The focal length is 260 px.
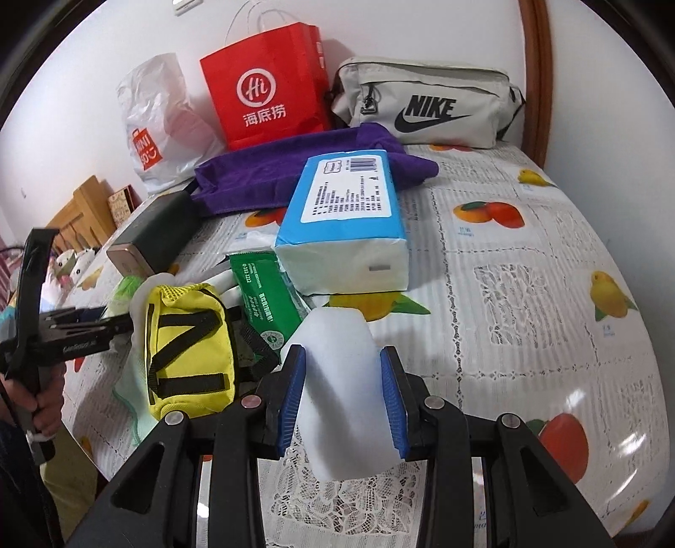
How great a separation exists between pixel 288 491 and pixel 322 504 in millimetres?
21

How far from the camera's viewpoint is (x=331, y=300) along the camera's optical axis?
7.90 inches

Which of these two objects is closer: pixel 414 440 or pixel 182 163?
pixel 414 440

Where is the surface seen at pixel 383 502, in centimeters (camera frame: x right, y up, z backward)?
(2.1, -11.4, -10.1)

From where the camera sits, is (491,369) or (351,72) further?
(351,72)

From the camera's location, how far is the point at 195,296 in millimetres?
165

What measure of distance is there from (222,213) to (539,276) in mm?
385

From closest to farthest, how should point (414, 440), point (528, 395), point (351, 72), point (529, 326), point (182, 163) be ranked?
point (414, 440)
point (528, 395)
point (529, 326)
point (351, 72)
point (182, 163)

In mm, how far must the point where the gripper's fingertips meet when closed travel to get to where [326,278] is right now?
75

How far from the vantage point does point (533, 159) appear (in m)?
0.47

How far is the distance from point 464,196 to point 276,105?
38.7cm

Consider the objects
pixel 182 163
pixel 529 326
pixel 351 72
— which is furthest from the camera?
pixel 182 163

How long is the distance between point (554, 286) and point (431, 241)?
125 mm

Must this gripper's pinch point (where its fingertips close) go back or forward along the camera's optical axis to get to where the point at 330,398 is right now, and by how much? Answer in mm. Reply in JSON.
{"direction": "back", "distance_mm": 22}

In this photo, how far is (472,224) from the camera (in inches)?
9.33

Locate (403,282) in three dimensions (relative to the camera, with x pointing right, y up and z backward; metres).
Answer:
(0.045, 0.003, -0.189)

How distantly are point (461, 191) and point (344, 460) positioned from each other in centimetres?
31.0

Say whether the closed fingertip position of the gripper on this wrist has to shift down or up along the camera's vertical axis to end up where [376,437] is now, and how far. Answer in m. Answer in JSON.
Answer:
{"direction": "down", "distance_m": 0.030}

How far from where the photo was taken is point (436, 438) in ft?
0.20

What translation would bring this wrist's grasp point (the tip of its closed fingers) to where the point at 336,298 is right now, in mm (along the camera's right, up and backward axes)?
(-7, 28, -72)

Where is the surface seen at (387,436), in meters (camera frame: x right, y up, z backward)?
(0.020, -0.067, -0.102)

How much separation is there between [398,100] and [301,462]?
19.77 inches

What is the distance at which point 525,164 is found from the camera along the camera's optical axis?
34.7 centimetres

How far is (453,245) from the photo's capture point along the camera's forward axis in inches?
8.73

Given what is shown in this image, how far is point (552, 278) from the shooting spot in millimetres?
178

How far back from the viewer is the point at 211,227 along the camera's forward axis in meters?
0.32

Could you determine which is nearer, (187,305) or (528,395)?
(528,395)
